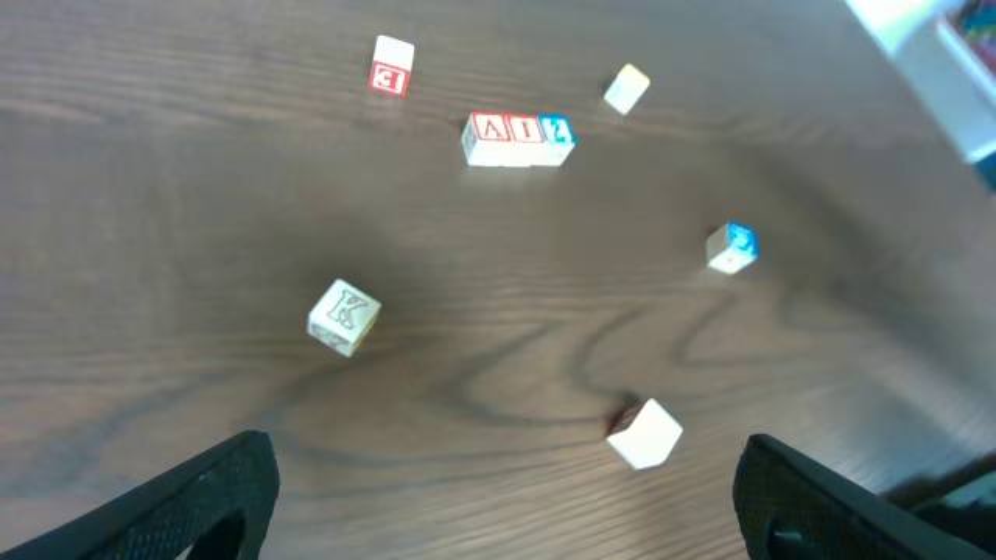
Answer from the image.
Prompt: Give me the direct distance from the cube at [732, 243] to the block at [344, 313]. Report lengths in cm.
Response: About 33.0 cm, straight-line.

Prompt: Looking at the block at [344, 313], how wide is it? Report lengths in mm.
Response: Maybe 32 mm.

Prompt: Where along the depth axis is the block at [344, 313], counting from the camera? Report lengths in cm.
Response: The block at [344, 313] sits about 29.3 cm away.

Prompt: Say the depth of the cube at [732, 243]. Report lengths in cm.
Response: Depth: 43.9 cm.

